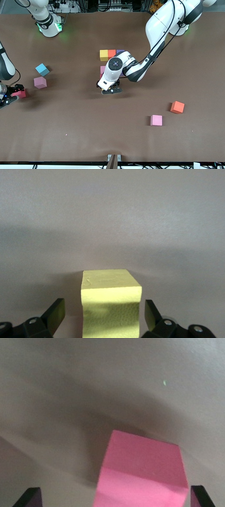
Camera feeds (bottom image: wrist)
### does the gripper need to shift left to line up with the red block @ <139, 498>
no

